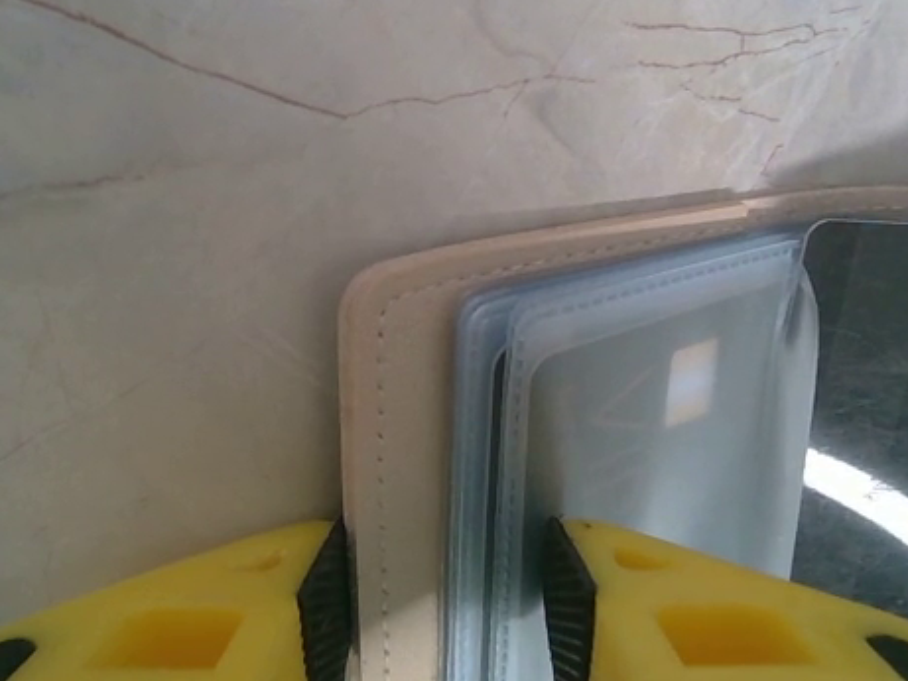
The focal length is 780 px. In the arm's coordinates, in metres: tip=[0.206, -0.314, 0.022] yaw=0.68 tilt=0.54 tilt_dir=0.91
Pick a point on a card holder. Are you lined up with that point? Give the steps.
Card holder: pixel (394, 441)
Spot straight below the gripper: (448, 558)
Gap right in the image ≈ -0.005 m
Gap up in the image ≈ 0.017 m
Image right, in the arm's axes = (cos(yaw), sin(yaw)) = (cos(0.68), sin(0.68)) = (0.778, 0.629)
Image up, in the arm's axes = (-sin(yaw), cos(yaw)) = (-0.629, 0.778)
Move = gap right × image right + gap up × image up = -0.005 × (0.778, 0.629) + 0.017 × (-0.629, 0.778) = (-0.015, 0.010) m
Target = tip + move = (0.206, -0.314) + (-0.015, 0.010) = (0.191, -0.304) m
Length of the move = √((-0.015)² + 0.010²) = 0.018 m
Lined up (within 0.02 m)? 0.018 < 0.02, so yes
